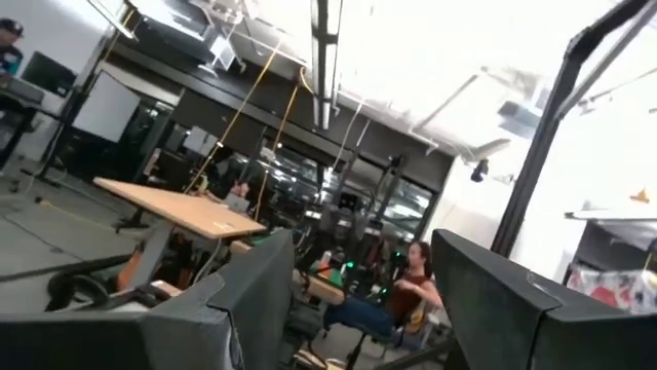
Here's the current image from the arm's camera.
The spot at x=433, y=88: how much farther than the spot at x=498, y=54 in meters? Answer in a sentence.
Answer:
From the viewpoint, the spot at x=433, y=88 is farther than the spot at x=498, y=54 by approximately 0.95 meters.
Estimate how far the spot at x=365, y=88 lies from the spot at x=399, y=302 in the physical scene. I need it in meters. Answer in a sentence.
Answer:
The spot at x=399, y=302 and the spot at x=365, y=88 sit about 3.21 meters from each other.
Need depth of the spot at x=399, y=302 from the camera. I need it in meters. Answer in a sentence.
Answer:
From the viewpoint of this photo, the spot at x=399, y=302 is 2.68 meters away.
What distance separates the spot at x=355, y=116 from the camera in meters? Answer in a sentence.
Answer:
From the lens, the spot at x=355, y=116 is about 5.61 meters away.
what is distance of the spot at x=365, y=88 to the camera
I need it in meters. Answer in a sentence.
Answer:
The spot at x=365, y=88 is at a depth of 4.84 meters.
what depth is the spot at x=601, y=237 at
I need it in meters. Answer in a sentence.
Answer:
The spot at x=601, y=237 appears at a camera distance of 3.92 meters.
